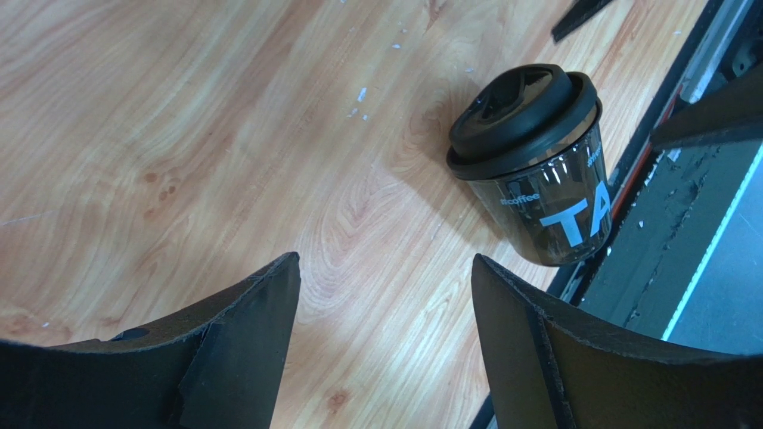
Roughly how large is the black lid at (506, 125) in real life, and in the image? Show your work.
Actual size ≈ 8.5 cm
Edge pixels: (451, 169), (574, 72)
Size in the image = √((574 − 451)² + (169 − 72)²) = 157 px
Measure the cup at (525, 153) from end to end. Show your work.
Actual size ≈ 12.3 cm
Edge pixels: (518, 67), (536, 263)
Size in the image = √((536 − 518)² + (263 − 67)²) = 197 px
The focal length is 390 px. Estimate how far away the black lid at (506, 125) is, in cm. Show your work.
Distance from the camera = focal length × actual size ÷ size in the image = 390 × 8.5 ÷ 157 = 21.1 cm
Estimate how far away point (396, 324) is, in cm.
26.6
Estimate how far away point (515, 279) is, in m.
0.117
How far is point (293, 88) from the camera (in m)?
0.220
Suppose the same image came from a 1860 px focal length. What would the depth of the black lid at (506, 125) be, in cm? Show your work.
Distance from the camera = focal length × actual size ÷ size in the image = 1860 × 8.5 ÷ 157 = 100.7 cm
